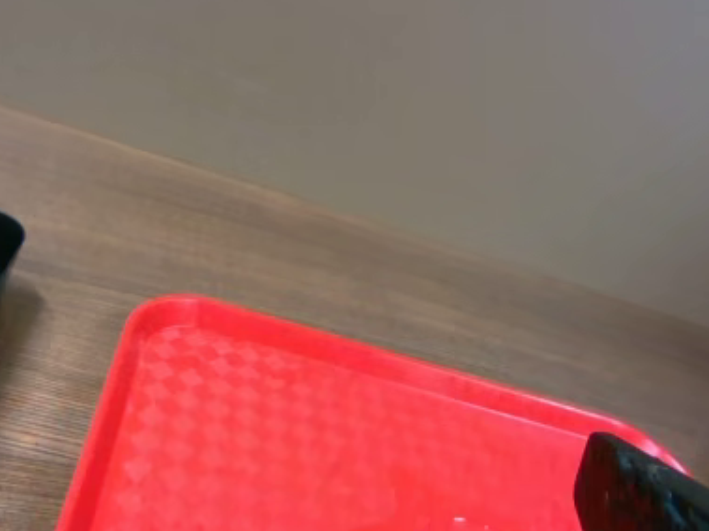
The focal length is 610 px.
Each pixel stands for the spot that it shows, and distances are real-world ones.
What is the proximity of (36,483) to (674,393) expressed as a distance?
568 mm

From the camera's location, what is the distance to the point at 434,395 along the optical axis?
0.43 m

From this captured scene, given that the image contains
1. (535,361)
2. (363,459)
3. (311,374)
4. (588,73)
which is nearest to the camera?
(363,459)

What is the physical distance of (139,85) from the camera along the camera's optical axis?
54.5 centimetres

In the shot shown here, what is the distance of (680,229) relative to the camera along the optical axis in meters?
0.74

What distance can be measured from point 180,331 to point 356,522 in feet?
0.51

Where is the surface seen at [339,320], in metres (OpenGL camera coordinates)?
(-0.013, -0.042, -0.470)

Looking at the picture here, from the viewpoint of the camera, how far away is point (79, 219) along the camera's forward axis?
1.417 feet

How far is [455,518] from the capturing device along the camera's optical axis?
0.35m

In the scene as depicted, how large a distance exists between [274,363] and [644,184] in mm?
498

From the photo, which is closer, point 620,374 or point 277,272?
point 277,272

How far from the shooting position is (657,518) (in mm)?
81

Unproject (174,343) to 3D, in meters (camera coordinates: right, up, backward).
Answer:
(-0.110, -0.047, -0.362)

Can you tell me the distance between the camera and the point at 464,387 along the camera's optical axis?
1.453 ft

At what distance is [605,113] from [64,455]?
586 millimetres

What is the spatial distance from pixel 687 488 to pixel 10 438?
277 millimetres

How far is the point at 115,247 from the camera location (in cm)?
42.2

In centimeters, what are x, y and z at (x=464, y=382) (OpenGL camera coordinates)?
(7.6, -8.2, -44.3)

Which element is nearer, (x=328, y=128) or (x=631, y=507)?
(x=631, y=507)

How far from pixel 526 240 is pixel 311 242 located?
276 millimetres

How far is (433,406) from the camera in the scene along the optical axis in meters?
0.42

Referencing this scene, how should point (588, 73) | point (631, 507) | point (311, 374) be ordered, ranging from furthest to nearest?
1. point (588, 73)
2. point (311, 374)
3. point (631, 507)

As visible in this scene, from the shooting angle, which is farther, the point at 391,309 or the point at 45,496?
the point at 391,309
